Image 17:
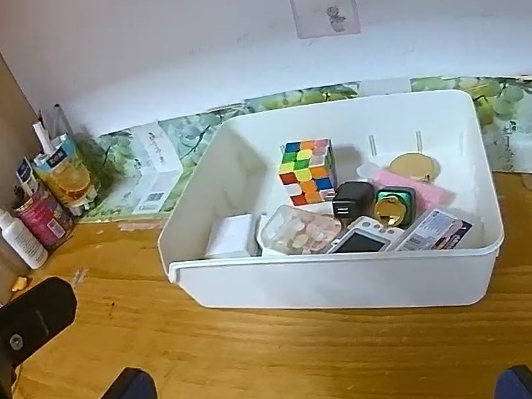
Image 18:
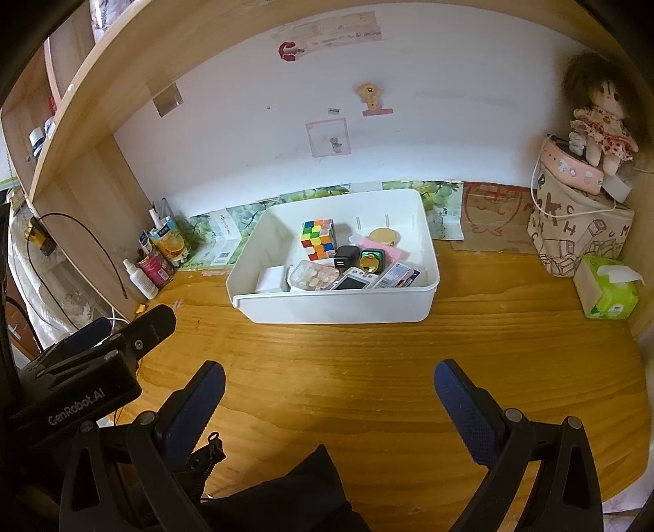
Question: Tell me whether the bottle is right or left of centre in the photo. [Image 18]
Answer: left

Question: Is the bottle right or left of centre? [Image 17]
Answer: left

